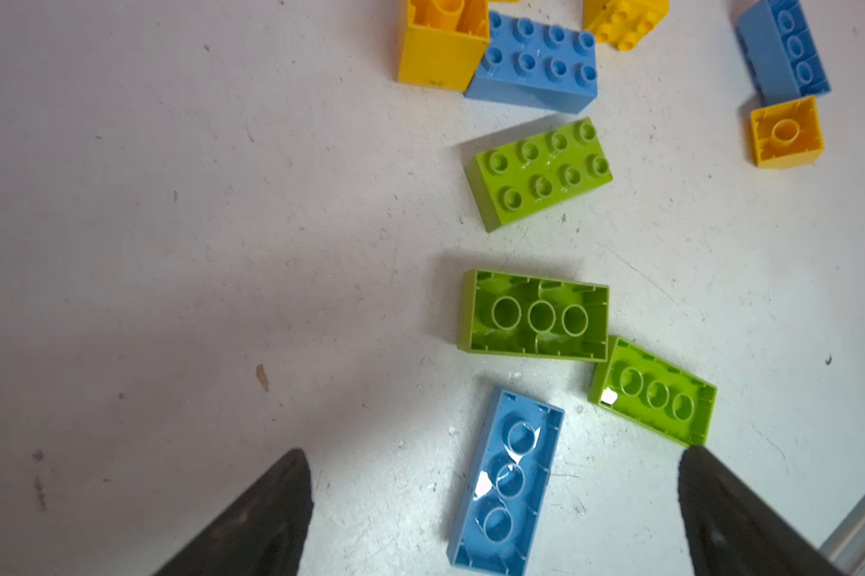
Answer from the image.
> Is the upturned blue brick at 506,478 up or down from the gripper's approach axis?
In the gripper frame, the vertical direction toward the upturned blue brick at 506,478 is down.
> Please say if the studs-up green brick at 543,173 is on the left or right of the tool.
I'd say right.
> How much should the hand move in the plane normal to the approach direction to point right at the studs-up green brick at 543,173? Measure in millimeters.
You'd move 27 mm to the right and 35 mm up.
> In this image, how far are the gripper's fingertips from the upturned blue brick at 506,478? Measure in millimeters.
About 87 mm.
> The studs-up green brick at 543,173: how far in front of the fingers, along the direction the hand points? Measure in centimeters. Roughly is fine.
12 cm ahead.
